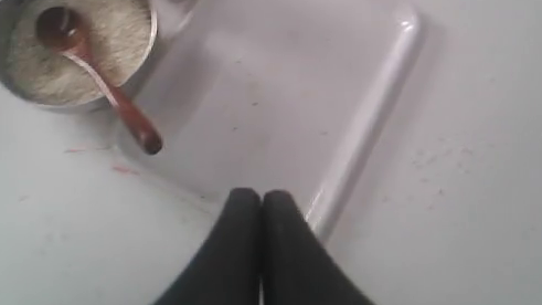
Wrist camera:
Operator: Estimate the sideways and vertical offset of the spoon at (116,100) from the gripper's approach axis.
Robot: 111 mm to the left; 84 mm down.
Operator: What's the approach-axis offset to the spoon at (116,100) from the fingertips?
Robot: About 298 mm.
